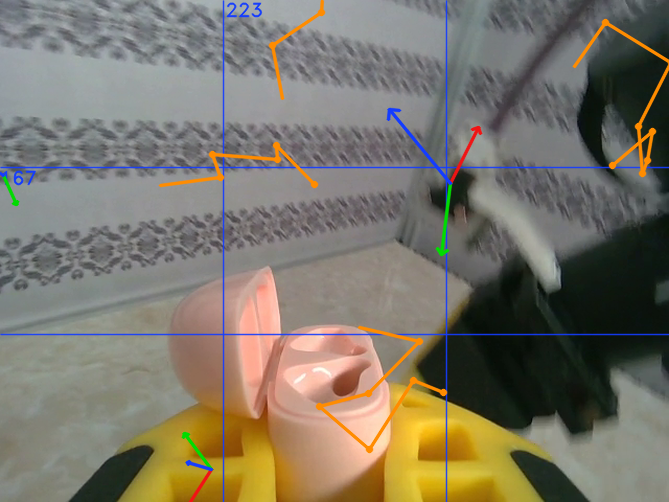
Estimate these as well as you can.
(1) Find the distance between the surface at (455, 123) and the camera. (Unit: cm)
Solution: approx. 83.1 centimetres
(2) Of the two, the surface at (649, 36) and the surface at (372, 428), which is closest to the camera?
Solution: the surface at (372, 428)
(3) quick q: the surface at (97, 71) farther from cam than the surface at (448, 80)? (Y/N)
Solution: N
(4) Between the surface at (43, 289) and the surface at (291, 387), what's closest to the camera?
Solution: the surface at (291, 387)
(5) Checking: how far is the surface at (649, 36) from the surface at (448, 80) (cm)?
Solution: approx. 74.2 centimetres
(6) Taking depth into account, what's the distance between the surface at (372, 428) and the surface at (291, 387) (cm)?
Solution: approx. 1.5 centimetres
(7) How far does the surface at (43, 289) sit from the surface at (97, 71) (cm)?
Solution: approx. 26.9 centimetres
